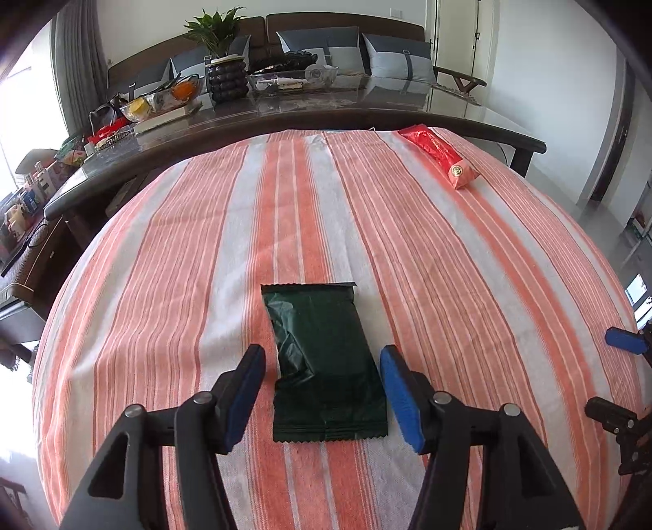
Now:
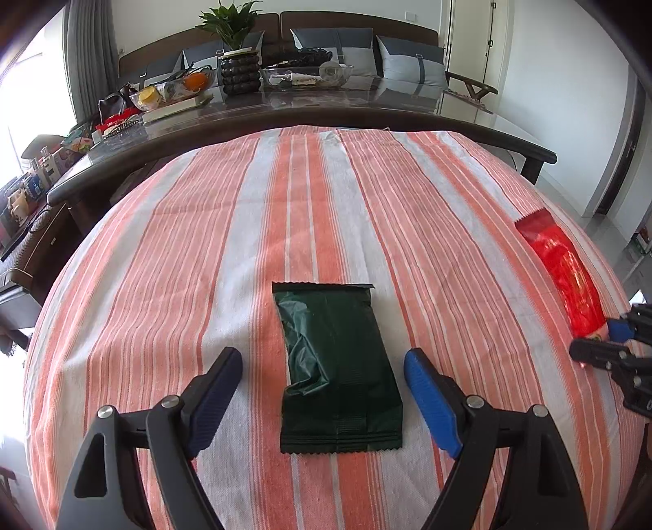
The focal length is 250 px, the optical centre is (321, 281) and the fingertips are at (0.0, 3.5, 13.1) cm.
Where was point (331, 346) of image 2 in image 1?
[316, 342]
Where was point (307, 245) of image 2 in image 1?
[294, 248]
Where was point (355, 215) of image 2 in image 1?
[340, 217]
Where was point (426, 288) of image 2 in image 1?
[408, 283]
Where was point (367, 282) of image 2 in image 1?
[350, 281]
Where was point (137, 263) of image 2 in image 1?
[136, 274]
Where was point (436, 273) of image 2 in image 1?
[418, 269]
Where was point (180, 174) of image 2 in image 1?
[172, 186]
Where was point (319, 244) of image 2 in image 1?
[305, 247]
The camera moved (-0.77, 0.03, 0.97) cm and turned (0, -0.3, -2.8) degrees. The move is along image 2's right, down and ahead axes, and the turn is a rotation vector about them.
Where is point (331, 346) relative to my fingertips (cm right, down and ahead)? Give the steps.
In image 1: (316, 342)
Lens distortion: small
With the camera's turn undone = (316, 342) rotated by (0, 0.3, 2.8) degrees = (314, 342)
Disparity in x = 314 - 331 = -17 px
Pixels from centre = 314 - 321 = -7 px
Depth = (focal length × move right - pixels from centre × move ahead) / disparity = (250 × (-0.77) - (-7) × 0.97) / (-17) = (-192.5 - (-6.79)) / (-17) = -185.71 / (-17) = 10.9 cm
Right of the camera = (x - centre x) × depth / focal length = (331 - 321) × 10.9 / 250 = 0.4 cm
Down from the camera = (y - centre y) × depth / focal length = (346 - 281) × 10.9 / 250 = 2.8 cm
From the fingertips = (right, down, depth) - fingertips = (0.4, 2.8, 10.9) - (0.0, 3.5, 13.1) = (0.4, -0.7, -2.2) cm
Is that point where the fingertips would close? maybe
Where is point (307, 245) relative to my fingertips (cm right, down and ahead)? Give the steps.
In image 1: (294, 248)
Lens distortion: small
With the camera's turn undone = (294, 248) rotated by (0, 0.3, 2.8) degrees = (297, 247)
Disparity in x = 297 - 307 = -10 px
Pixels from centre = 297 - 321 = -24 px
Depth = (focal length × move right - pixels from centre × move ahead) / disparity = (250 × (-0.77) - (-24) × 0.97) / (-10) = (-192.5 - (-23.28)) / (-10) = -169.22 / (-10) = 16.9 cm
Right of the camera = (x - centre x) × depth / focal length = (307 - 321) × 16.9 / 250 = -0.9 cm
Down from the camera = (y - centre y) × depth / focal length = (245 - 281) × 16.9 / 250 = -2.4 cm
From the fingertips = (right, down, depth) - fingertips = (-0.9, -2.4, 16.9) - (0.0, 3.5, 13.1) = (-0.9, -5.9, 3.8) cm
Is that point where the fingertips would close? no
